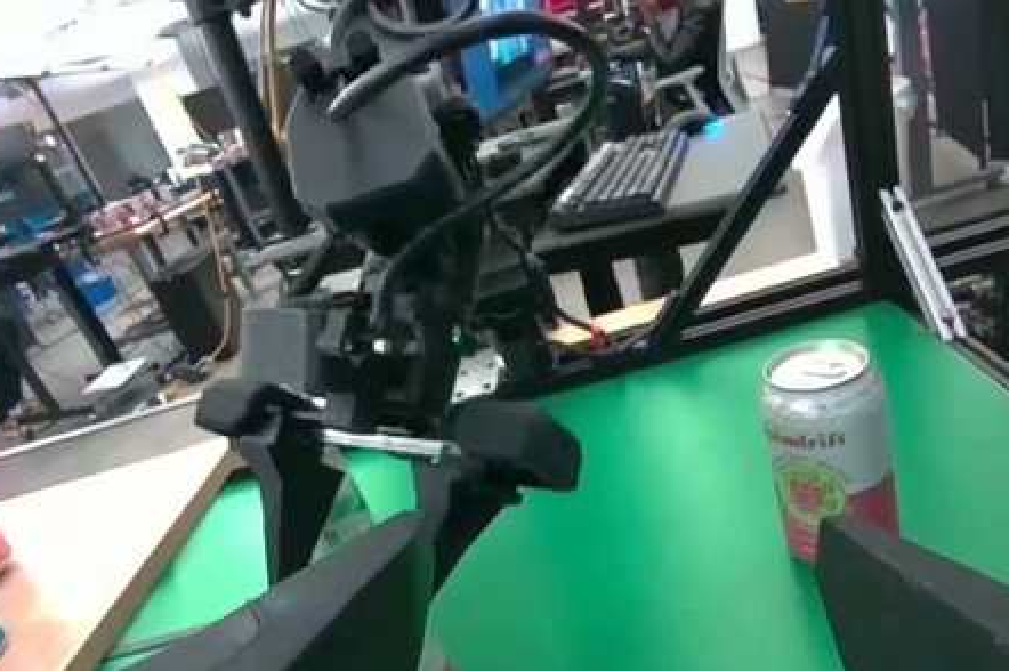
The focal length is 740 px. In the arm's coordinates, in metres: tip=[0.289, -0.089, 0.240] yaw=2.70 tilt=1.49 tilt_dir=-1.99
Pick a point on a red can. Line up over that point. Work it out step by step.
Red can: at (822, 395)
Spot straight below the gripper: below the image
Error right in the image ≈ 0.097 m
Error up in the image ≈ 0.251 m
Image right, in the arm's axes = (cos(yaw), sin(yaw)) = (cos(2.70), sin(2.70)) = (-0.904, 0.427)
Image up, in the arm's axes = (-sin(yaw), cos(yaw)) = (-0.427, -0.904)
Move = error right · image right + error up · image up = 0.097 · (-0.904, 0.427) + 0.251 · (-0.427, -0.904) = (-0.195, -0.185) m
Target = tip + move = (0.289, -0.089) + (-0.195, -0.185) = (0.094, -0.274) m
Distance to move = √((-0.195)² + (-0.185)²) = 0.269 m
Already lined up (within 0.02 m)? 0.269 ≥ 0.02, so no
